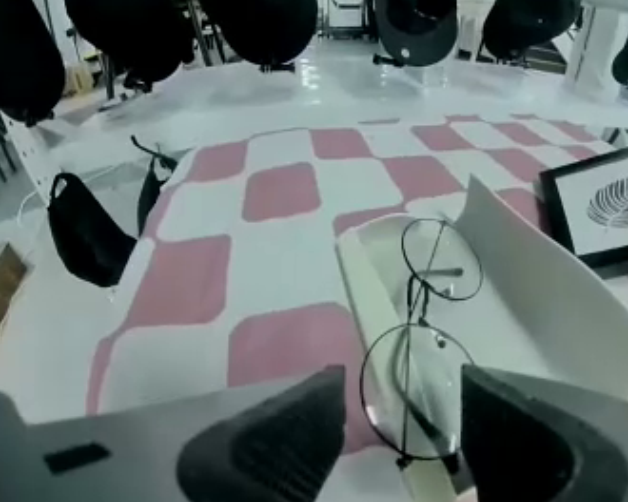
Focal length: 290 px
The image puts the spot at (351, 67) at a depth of 69.5 cm.
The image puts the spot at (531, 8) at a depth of 27.6 cm.
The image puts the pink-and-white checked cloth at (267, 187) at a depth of 27.7 cm.
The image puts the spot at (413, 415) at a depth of 11.1 cm.
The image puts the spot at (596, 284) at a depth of 8.3 cm.
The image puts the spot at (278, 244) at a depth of 21.8 cm.
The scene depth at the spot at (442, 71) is 54.6 cm.
